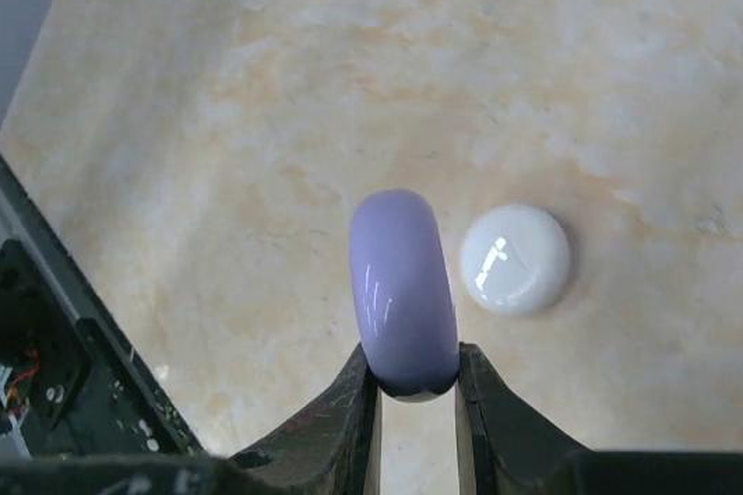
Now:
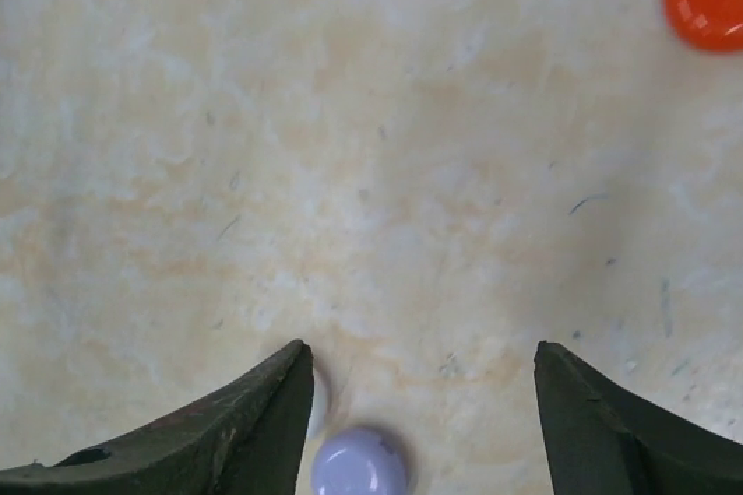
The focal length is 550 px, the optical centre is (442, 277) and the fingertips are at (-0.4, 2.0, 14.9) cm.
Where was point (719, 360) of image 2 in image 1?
out of view
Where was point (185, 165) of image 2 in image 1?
out of view
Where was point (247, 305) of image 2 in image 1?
[471, 133]
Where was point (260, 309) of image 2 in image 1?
[482, 139]
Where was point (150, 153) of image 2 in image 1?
out of view
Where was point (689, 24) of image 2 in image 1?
out of view
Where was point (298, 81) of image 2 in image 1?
out of view
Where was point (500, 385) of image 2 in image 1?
out of view
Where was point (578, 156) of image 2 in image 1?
out of view
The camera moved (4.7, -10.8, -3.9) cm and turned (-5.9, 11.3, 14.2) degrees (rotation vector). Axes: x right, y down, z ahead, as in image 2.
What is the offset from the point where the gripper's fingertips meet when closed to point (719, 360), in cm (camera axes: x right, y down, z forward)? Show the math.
Same point in image 1: out of view, so can't triangulate
Estimated depth ~ 22.4 cm
Right of the camera = (x - centre x) * depth / focal length = (719 - 442) * 22.4 / 550 = 11.3 cm
Down from the camera = (y - centre y) * depth / focal length = (360 - 277) * 22.4 / 550 = 3.4 cm
Offset = (right, down, depth) - fingertips = (11.3, 3.4, 22.4) - (-0.4, 2.0, 14.9) = (11.7, 1.4, 7.5) cm
If I closed now, would that point be between the fingertips? no
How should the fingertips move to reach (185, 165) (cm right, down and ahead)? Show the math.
Same point in image 1: out of view, so can't triangulate
Estimated depth ~ 30.8 cm
Right of the camera ~ -14.6 cm
Down from the camera ~ -6.3 cm
Offset = (right, down, depth) - fingertips = (-14.6, -6.3, 30.8) - (-0.4, 2.0, 14.9) = (-14.2, -8.3, 15.9) cm
If I closed now, would that point be between the fingertips? no
